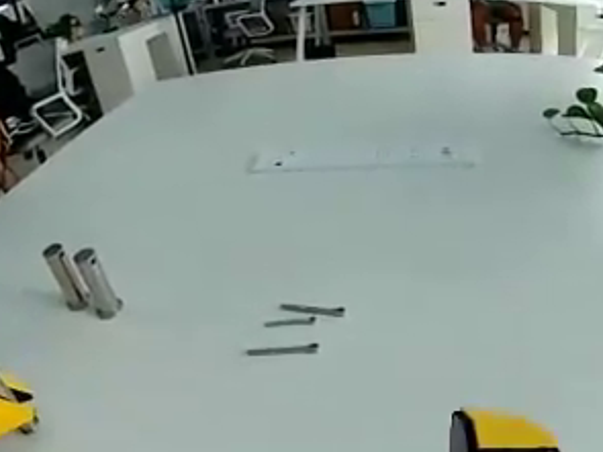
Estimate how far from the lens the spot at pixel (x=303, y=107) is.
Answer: About 748mm.
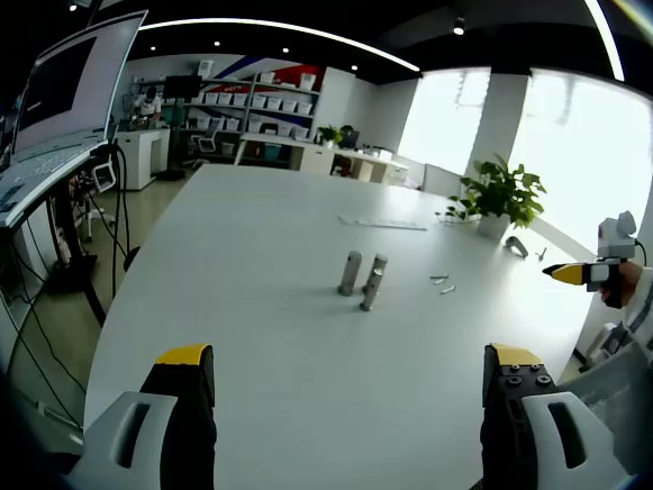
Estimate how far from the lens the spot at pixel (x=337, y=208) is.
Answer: About 701mm.
